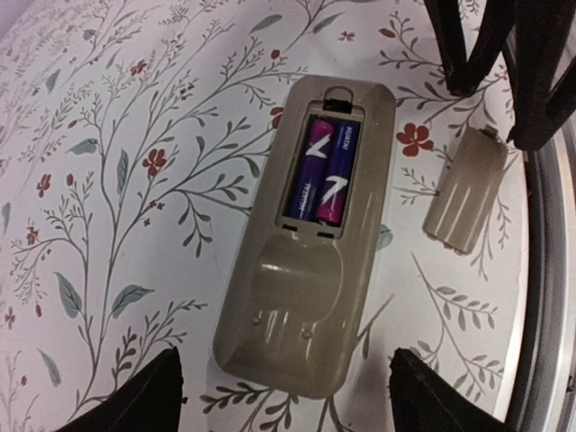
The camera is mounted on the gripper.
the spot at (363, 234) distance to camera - 103 mm
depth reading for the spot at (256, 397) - 107 mm
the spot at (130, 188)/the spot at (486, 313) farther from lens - the spot at (130, 188)
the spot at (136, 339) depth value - 121 mm
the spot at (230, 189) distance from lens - 139 mm
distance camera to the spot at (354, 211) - 106 mm
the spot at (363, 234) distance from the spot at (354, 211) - 9 mm
